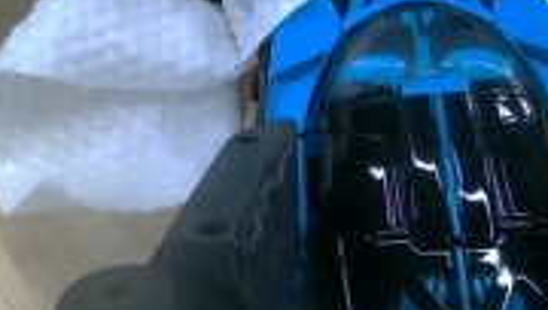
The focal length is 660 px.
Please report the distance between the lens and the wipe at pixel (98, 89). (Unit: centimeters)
roughly 13.9 cm
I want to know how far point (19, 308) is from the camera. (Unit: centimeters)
roughly 13.9 cm
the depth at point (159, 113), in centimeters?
roughly 13.6 cm
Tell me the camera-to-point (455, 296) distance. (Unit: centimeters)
roughly 9.1 cm
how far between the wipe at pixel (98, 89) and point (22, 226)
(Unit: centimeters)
roughly 3.4 cm
